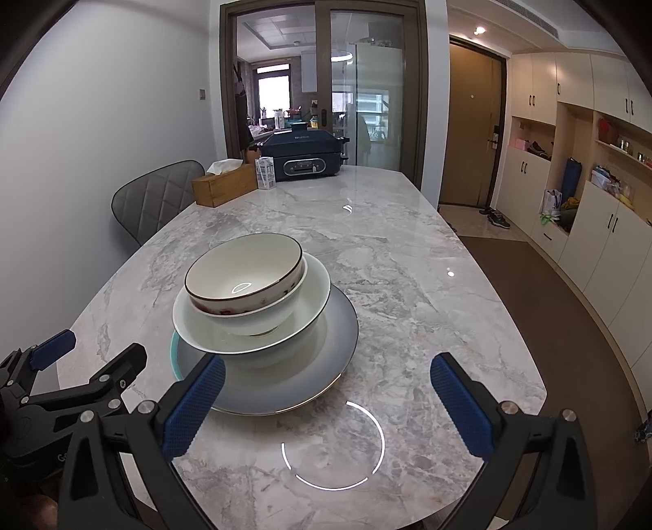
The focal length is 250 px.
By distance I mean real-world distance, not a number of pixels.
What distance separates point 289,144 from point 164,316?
72.9 cm

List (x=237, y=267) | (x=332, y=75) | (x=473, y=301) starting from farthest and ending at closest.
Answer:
1. (x=332, y=75)
2. (x=473, y=301)
3. (x=237, y=267)

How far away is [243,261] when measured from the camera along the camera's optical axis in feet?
0.838

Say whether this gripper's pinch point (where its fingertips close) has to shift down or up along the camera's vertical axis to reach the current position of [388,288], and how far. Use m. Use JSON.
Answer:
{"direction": "up", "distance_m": 0.029}

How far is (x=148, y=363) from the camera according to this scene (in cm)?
25.9

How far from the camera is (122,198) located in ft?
2.296

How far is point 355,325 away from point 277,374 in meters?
0.091

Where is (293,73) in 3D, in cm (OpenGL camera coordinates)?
(-61.9, 391.4, -343.7)

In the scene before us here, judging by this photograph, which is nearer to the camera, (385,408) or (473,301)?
(385,408)

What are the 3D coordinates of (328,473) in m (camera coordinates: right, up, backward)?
(0.001, -0.166, -0.171)

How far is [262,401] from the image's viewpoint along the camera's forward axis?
0.631 ft

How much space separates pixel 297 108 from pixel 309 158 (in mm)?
4206

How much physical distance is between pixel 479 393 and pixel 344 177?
0.954 meters

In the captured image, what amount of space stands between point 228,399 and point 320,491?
0.378ft

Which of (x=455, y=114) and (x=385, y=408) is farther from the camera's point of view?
(x=455, y=114)

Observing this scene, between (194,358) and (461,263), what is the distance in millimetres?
459

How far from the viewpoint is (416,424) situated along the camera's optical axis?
205 millimetres

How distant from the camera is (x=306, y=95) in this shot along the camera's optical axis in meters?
3.716

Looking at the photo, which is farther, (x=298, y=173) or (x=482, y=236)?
(x=482, y=236)

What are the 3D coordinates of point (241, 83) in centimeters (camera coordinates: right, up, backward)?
(-76.2, 178.5, -161.3)

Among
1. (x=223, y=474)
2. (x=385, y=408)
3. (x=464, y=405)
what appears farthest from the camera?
(x=385, y=408)

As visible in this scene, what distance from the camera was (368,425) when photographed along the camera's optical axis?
20.9cm

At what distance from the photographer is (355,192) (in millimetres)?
759

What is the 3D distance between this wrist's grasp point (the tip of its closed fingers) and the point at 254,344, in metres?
0.110

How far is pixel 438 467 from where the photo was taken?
0.541ft

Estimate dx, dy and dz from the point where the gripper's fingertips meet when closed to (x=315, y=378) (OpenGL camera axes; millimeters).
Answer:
(-11, -50, -86)

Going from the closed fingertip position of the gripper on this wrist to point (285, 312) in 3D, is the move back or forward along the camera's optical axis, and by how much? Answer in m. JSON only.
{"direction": "forward", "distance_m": 0.088}
